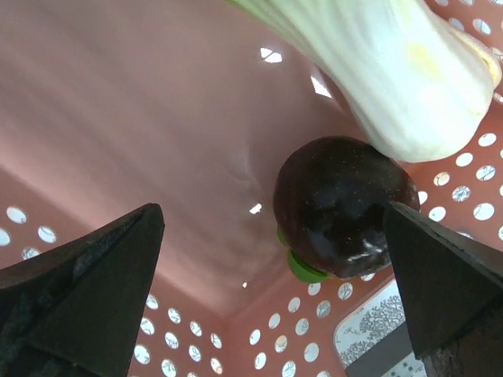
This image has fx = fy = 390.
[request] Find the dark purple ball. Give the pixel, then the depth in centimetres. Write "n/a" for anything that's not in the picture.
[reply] [344, 206], 16 cm
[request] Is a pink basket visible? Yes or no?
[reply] yes
